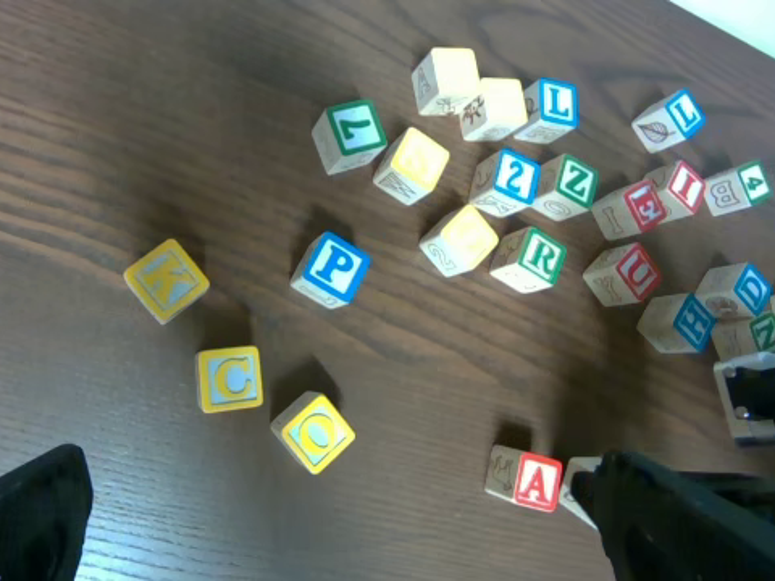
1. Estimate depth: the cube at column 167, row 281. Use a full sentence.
From the lens, the cube at column 167, row 281 is about 254 mm away.
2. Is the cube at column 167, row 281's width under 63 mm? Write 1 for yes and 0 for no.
1
